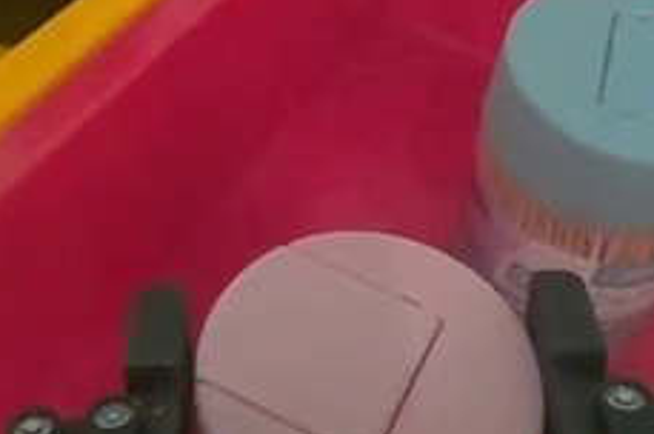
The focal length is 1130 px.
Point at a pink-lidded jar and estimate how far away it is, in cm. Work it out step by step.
Pixel: (358, 392)
Opposite edges: (199, 405), (538, 381)
Size in pixels = √((538 − 199)² + (405 − 381)²) = 340 px
Physical size ≈ 4.8 cm
Depth = focal length × physical size / size in pixels = 1130 × 4.8 / 340 = 16.0 cm
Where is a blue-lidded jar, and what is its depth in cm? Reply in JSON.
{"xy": [621, 112], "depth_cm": 19.4}
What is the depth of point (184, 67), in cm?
22.3
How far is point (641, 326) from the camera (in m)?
0.23
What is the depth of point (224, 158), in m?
0.26
